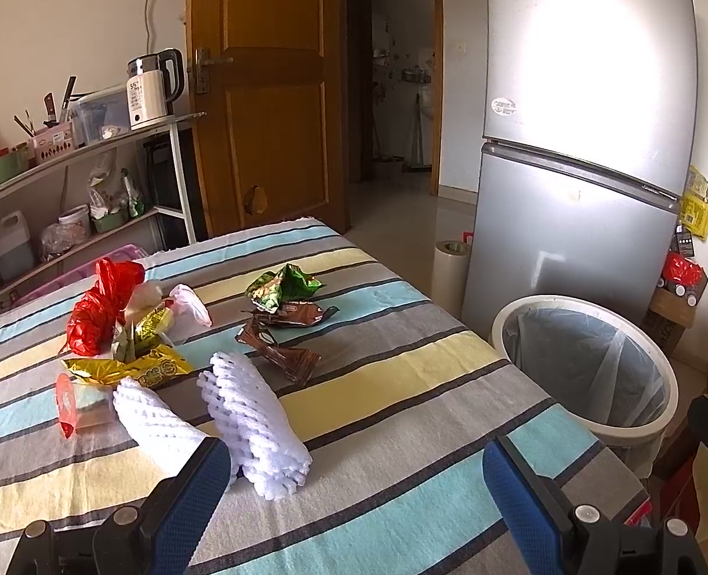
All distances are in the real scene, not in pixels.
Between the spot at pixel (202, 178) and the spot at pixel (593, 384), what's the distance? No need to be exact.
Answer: 130 cm
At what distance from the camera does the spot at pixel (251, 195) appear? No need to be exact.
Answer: 139 cm
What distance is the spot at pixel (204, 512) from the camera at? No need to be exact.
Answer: 8 cm
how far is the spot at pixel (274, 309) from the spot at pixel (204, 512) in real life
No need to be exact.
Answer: 23 cm
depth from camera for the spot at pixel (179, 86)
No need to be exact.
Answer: 84 cm
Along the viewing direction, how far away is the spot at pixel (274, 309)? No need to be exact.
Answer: 30 cm
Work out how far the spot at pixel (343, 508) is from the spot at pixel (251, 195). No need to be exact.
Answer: 139 cm
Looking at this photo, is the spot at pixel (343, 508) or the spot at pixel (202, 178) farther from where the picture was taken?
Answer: The spot at pixel (202, 178)
